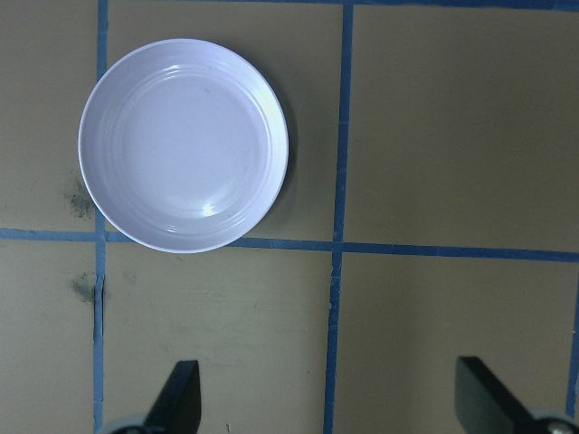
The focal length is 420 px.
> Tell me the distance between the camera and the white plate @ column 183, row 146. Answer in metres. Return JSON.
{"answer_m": 0.415}
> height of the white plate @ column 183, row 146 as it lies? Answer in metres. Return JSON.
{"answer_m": 0.023}
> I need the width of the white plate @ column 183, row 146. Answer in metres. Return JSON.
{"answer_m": 0.199}
